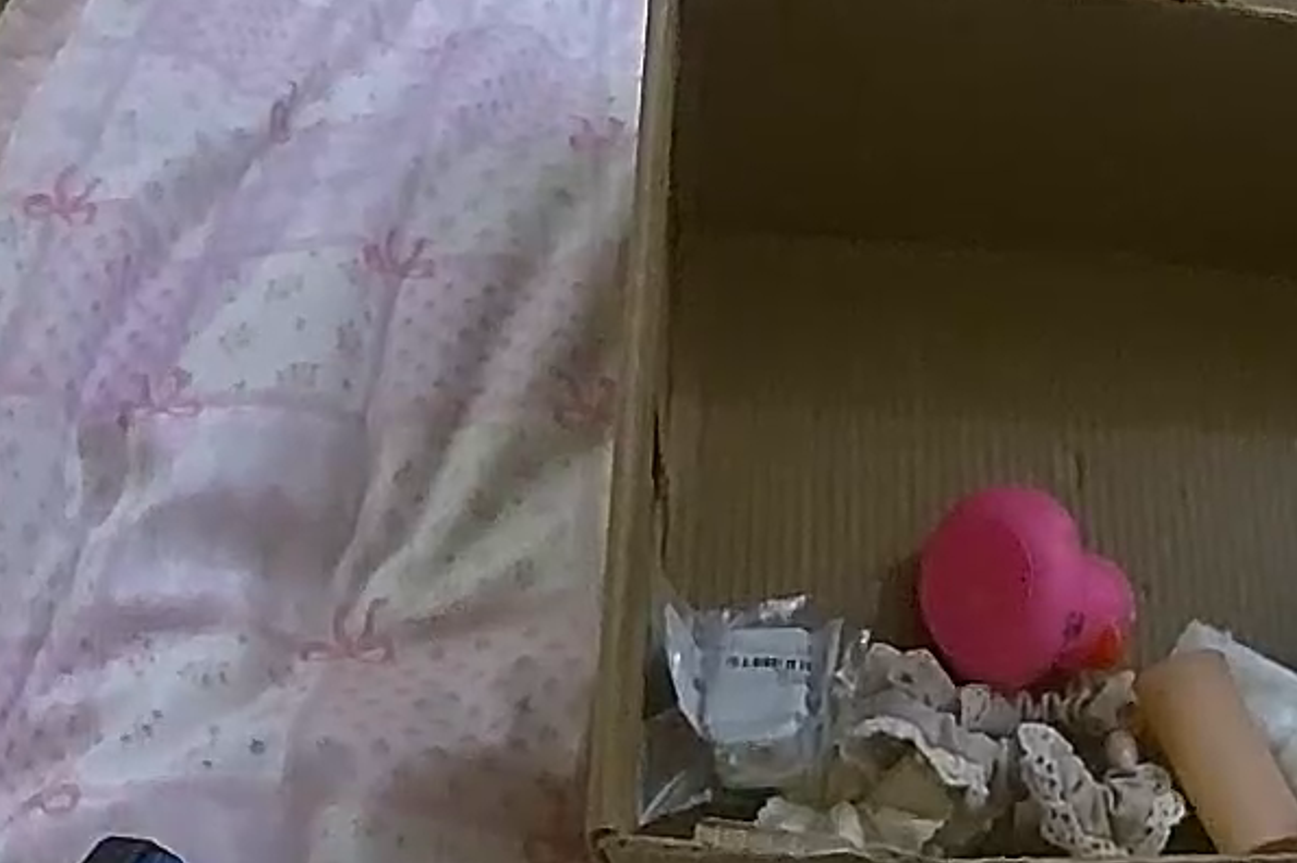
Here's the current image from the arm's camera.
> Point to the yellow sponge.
Not visible.
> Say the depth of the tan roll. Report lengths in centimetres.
30.1 cm.
